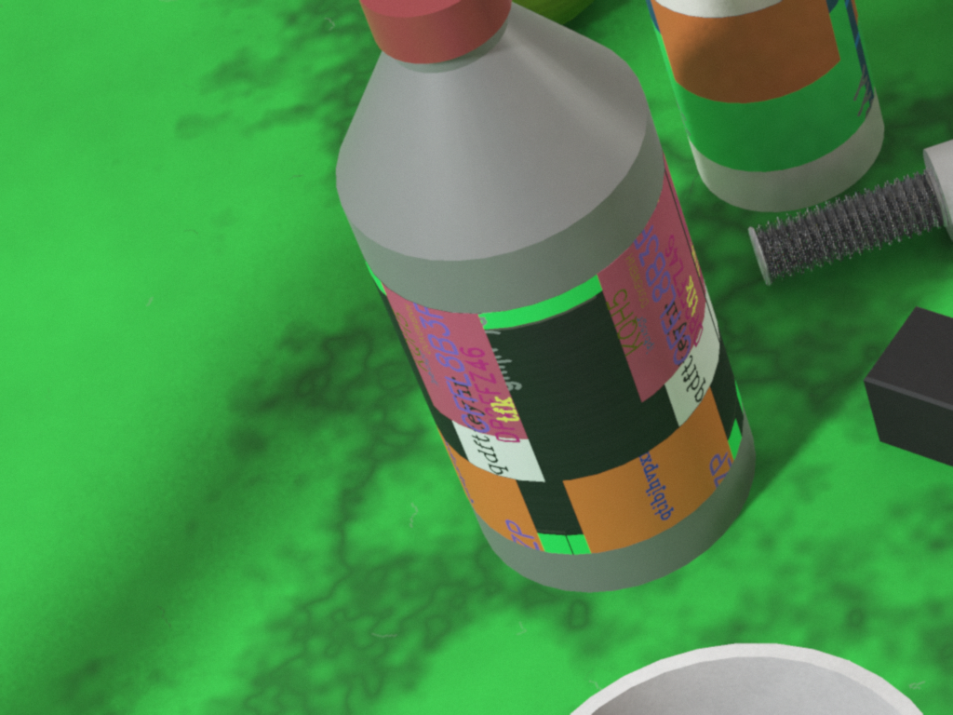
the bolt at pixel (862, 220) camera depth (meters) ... 0.747
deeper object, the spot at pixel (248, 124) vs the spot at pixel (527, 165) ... spot at pixel (248, 124)
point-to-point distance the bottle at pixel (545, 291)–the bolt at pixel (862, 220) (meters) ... 0.137
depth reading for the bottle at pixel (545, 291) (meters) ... 0.638
